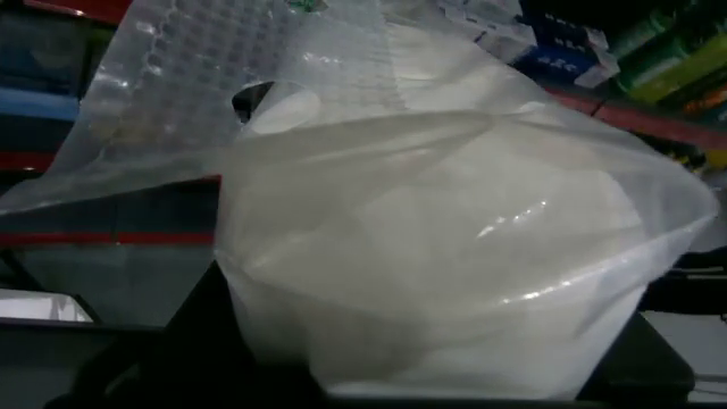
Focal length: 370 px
| depth reading for the point at (620, 93) (centimeters) | 67.9 |
| Euclidean the point at (688, 40)–the point at (620, 93) (centimeters) | 12.2 |
| sensor-to-point at (688, 40) distance (centimeters) | 63.1 |
| Euclidean distance the point at (674, 31) to the point at (19, 34) (centimeters) | 110.4 |
| the point at (640, 41) distance from the point at (33, 65) (centimeters) | 103.7 |
| the point at (19, 34) distance to camera (centimeters) | 61.8 |
